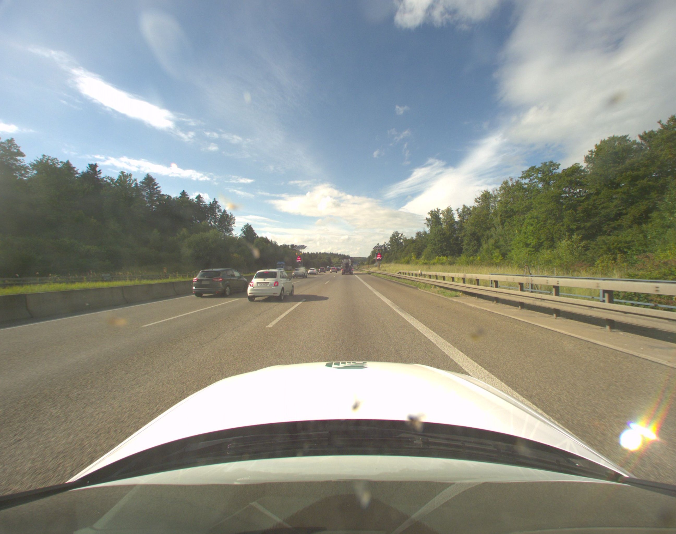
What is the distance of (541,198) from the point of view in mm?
48318

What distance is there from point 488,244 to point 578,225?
2470cm

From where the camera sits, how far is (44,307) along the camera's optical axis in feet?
28.7

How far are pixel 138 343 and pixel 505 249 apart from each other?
2885 inches

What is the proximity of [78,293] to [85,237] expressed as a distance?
64.8 m

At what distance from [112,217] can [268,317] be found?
91.9 meters

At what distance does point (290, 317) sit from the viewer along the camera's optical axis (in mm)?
8013

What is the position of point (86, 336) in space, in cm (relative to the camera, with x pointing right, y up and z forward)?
(-618, -169, 610)

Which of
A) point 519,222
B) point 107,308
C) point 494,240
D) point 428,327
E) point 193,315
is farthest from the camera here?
point 494,240

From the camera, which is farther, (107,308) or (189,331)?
(107,308)

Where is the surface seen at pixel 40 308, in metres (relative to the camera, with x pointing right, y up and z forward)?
(-10.29, -1.45, 8.61)

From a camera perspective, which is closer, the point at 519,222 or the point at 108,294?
the point at 108,294

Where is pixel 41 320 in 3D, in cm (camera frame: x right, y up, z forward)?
(-995, -178, 835)

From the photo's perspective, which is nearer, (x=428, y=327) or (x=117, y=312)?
(x=428, y=327)

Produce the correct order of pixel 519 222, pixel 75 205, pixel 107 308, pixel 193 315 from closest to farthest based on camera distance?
pixel 193 315
pixel 107 308
pixel 519 222
pixel 75 205

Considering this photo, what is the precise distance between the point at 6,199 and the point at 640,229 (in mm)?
113064

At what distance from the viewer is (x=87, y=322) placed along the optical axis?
787 cm

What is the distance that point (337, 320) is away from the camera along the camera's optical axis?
24.6 ft

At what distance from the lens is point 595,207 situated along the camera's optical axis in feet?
150

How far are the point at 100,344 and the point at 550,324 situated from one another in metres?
10.3

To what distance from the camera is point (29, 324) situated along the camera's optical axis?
777 centimetres

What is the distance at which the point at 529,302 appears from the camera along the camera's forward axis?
7154 millimetres

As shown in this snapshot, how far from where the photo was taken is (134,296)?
12545mm
